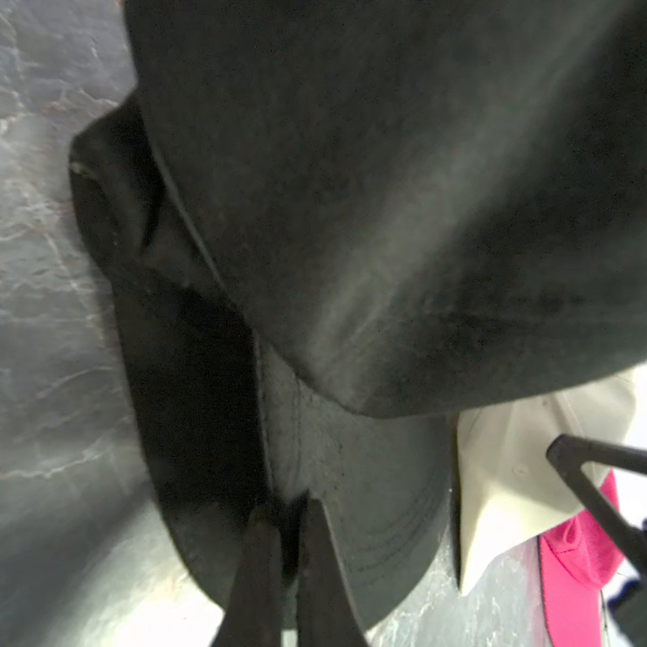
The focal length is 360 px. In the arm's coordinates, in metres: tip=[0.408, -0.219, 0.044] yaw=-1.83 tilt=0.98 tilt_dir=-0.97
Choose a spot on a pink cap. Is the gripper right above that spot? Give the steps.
Pink cap: pixel (582, 558)
Spot straight below the gripper: (225, 507)
Offset right in the image ≈ 0.428 m
Offset up in the image ≈ -0.117 m
Image right, in the arm's axes = (cos(yaw), sin(yaw)) = (cos(-1.83), sin(-1.83)) = (-0.256, -0.967)
Image up, in the arm's axes = (-sin(yaw), cos(yaw)) = (0.967, -0.256)
Move = offset right × image right + offset up × image up = 0.428 × (-0.256, -0.967) + (-0.117) × (0.967, -0.256) = (-0.223, -0.384) m
New position = tip + move = (0.408, -0.219) + (-0.223, -0.384) = (0.185, -0.603) m
Distance to move = √((-0.223)² + (-0.384)²) = 0.444 m
Lined up (within 0.02 m)? 0.444 ≥ 0.02, so no
